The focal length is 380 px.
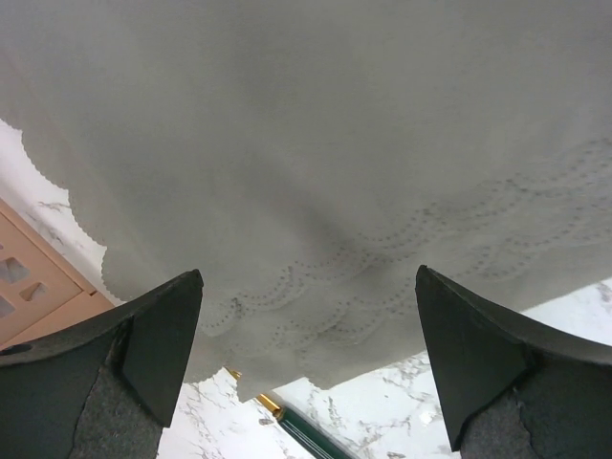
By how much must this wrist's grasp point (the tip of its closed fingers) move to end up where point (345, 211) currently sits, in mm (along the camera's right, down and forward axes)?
(17, -27, 22)

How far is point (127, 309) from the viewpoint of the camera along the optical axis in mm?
101

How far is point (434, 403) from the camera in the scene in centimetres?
20.9

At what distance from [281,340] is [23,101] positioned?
0.625ft

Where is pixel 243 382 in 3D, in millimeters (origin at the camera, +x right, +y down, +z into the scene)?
(-43, 96, 238)

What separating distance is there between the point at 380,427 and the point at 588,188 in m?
0.172

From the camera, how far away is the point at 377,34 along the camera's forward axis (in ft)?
0.454

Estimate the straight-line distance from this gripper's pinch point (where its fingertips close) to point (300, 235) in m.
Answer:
0.042

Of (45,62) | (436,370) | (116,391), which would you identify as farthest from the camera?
(45,62)

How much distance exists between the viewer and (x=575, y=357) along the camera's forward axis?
6.3 cm

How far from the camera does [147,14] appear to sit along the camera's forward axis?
0.155 metres

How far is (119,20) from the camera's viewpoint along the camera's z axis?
0.158 meters

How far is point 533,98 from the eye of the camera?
0.440 ft

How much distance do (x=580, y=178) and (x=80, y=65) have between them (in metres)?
0.219

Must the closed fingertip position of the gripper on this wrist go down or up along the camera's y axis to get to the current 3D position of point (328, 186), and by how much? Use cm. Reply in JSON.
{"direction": "up", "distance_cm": 3.8}

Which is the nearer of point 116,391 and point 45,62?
point 116,391

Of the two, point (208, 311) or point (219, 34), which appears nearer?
point (219, 34)

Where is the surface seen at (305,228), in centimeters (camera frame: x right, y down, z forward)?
(-0.3, -0.1, 18.6)

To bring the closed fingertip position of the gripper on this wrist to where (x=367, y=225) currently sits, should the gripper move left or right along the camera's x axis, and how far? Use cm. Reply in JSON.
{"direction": "right", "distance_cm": 2.7}

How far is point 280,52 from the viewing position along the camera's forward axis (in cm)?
14.9

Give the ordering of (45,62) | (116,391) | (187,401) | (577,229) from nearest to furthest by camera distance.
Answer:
(116,391) → (577,229) → (45,62) → (187,401)

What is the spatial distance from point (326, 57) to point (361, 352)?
150 mm

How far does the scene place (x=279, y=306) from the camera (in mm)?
208

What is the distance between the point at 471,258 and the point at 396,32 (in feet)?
0.320

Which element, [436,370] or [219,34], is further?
[219,34]

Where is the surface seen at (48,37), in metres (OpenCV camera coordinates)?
(-0.120, -0.088, 0.168)

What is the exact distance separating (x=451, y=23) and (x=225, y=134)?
0.100m
